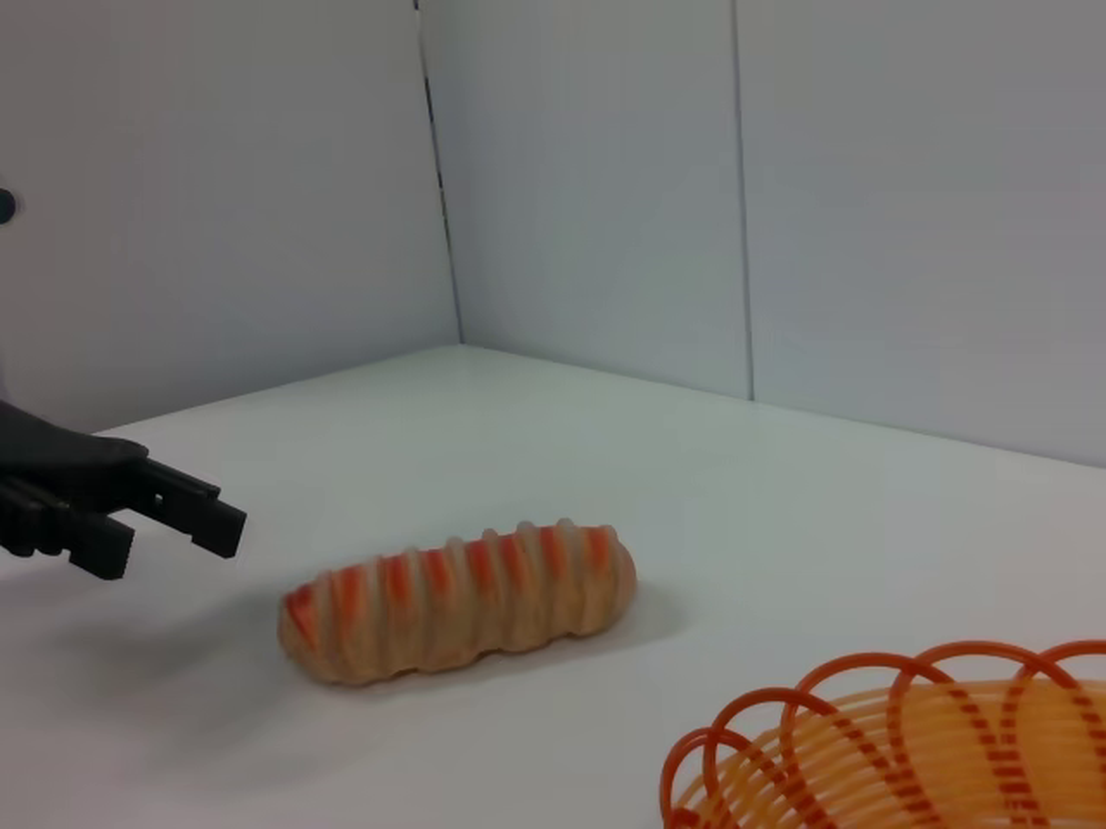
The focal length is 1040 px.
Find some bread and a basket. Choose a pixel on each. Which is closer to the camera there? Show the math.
Bread: at (460, 598), depth ≈ 41.6 cm
Basket: at (966, 741), depth ≈ 29.0 cm
Compare the depths: 29.0 < 41.6
Closer to the camera: basket
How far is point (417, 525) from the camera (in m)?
0.57
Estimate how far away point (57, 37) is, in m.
0.81
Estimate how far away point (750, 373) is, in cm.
73.0
